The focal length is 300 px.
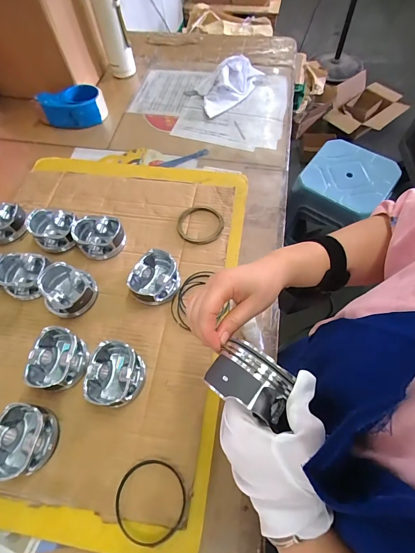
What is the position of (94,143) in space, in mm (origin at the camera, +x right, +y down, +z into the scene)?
(-267, -315, 711)

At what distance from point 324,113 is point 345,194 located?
3.866 feet

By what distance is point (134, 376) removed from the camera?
0.443m

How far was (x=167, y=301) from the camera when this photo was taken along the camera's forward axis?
0.515 meters

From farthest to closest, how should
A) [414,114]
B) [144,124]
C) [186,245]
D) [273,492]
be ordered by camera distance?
[414,114], [144,124], [186,245], [273,492]

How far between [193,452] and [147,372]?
12.9 cm

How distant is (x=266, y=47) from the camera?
88.9 centimetres

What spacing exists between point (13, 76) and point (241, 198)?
0.643 meters

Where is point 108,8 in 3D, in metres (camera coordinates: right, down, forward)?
(-0.227, -0.613, 0.688)

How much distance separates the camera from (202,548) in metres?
0.364

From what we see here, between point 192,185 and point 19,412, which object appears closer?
point 19,412

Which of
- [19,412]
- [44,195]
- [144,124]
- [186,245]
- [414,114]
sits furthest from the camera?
[414,114]

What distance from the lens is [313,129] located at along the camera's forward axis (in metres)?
1.845

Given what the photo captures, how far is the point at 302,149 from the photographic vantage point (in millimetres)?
1635

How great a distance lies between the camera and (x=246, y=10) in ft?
7.133

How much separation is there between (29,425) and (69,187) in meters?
0.455

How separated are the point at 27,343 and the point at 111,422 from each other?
193 millimetres

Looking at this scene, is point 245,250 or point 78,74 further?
point 78,74

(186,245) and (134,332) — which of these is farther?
(186,245)

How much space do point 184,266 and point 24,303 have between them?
285 millimetres

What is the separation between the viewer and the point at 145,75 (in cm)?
83.2

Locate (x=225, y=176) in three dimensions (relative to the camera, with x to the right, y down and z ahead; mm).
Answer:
(40, -218, 660)

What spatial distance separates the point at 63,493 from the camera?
39.3 centimetres
